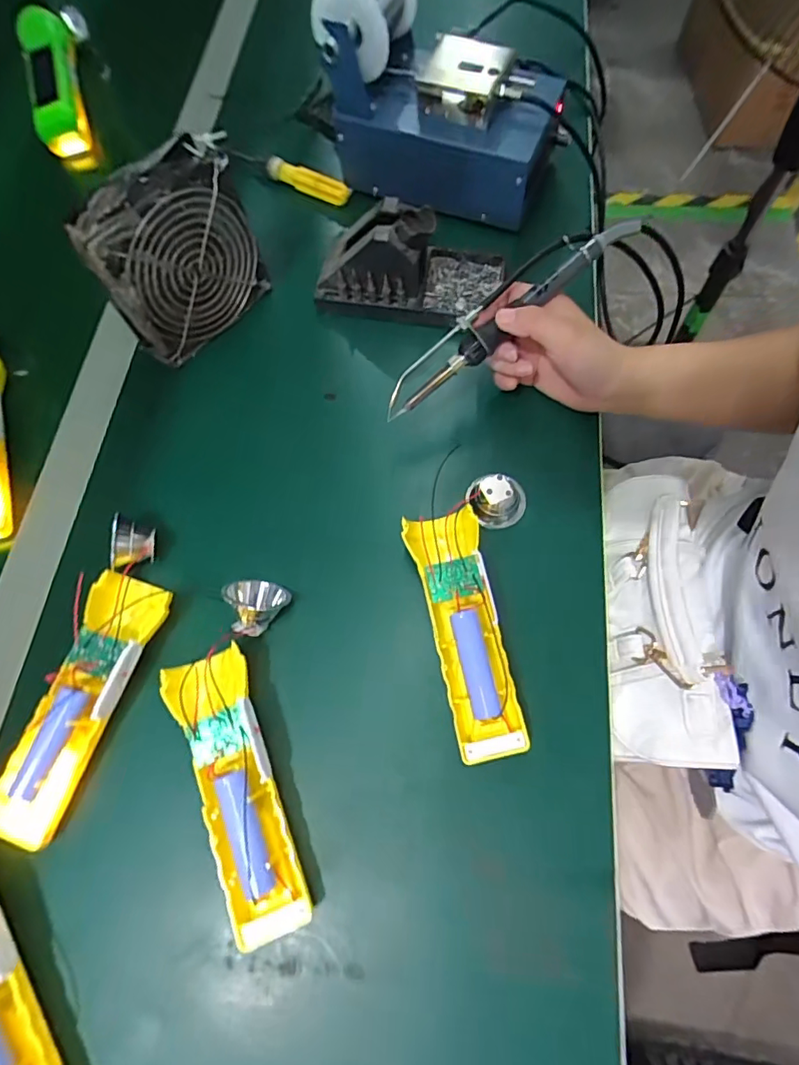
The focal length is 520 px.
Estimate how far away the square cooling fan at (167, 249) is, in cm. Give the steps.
Opposite edges: (122, 166), (231, 327)
Real size across the line of sight ~ 15.3 cm
Apparent size = sqrt((231 - 122)**2 + (327 - 166)**2) = 194 px
Depth = focal length * real size / apparent size = 520 * 15.3 / 194 = 41.0 cm
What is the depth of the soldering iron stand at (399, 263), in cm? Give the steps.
Opposite edges: (330, 248), (503, 279)
Real size across the line of sight ~ 14.9 cm
Apparent size = sqrt((503 - 330)**2 + (279 - 248)**2) = 176 px
Depth = focal length * real size / apparent size = 520 * 14.9 / 176 = 44.0 cm
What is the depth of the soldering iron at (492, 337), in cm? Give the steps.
Opposite edges: (390, 399), (642, 223)
Real size across the line of sight ~ 21.3 cm
Apparent size = sqrt((642 - 390)**2 + (399 - 223)**2) = 307 px
Depth = focal length * real size / apparent size = 520 * 21.3 / 307 = 36.1 cm
